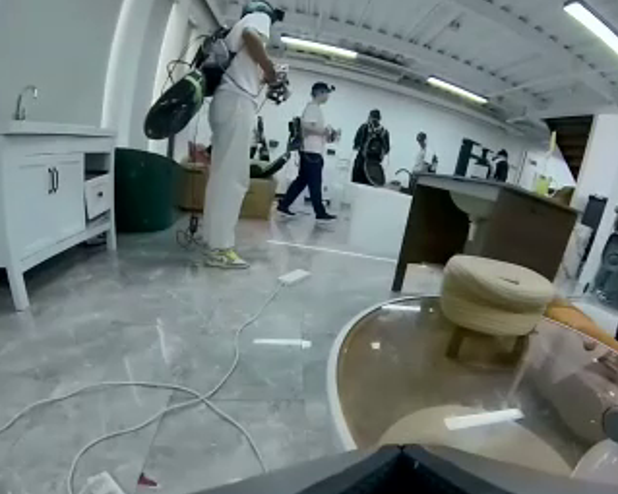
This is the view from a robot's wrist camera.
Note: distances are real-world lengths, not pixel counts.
How far does the point at column 384, row 196 sit from the point at column 196, row 181?
approximately 2.07 meters
What's the depth of the point at column 438, row 239 in this frame?
approximately 1.68 meters
I want to know how far the point at column 394, row 35 is from the camera.
approximately 3.93 meters
